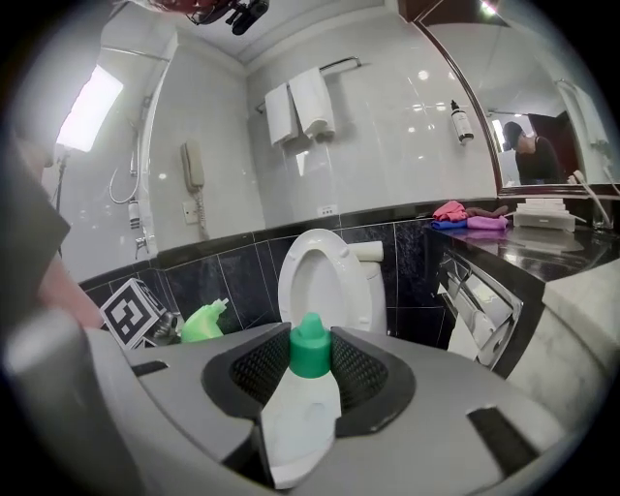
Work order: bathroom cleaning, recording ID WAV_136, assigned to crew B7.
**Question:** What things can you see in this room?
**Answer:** A toilet, towels on a rail, a wall phone, a mirror, folded cloths, a counter, bottles and a cube with a black-and-white marker.

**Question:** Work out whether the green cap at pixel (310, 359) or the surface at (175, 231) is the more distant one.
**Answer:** the surface at (175, 231)

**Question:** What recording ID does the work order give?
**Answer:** The recording ID is WAV_136.

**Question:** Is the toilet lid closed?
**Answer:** No, it's raised.

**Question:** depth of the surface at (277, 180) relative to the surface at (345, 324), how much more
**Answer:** about 35.2 cm

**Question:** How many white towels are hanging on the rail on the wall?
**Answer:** Two white towels are hanging on the rail.

